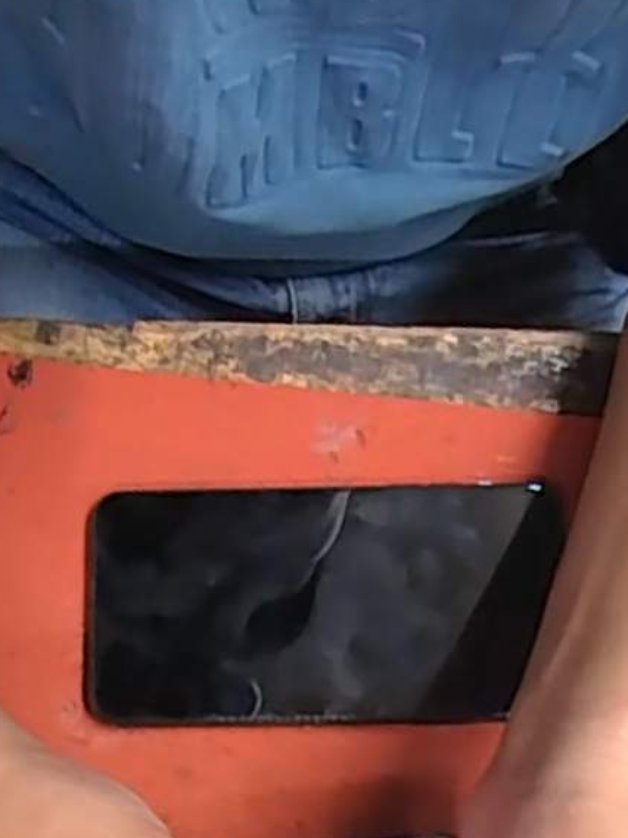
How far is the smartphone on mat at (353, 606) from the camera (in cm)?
34.7
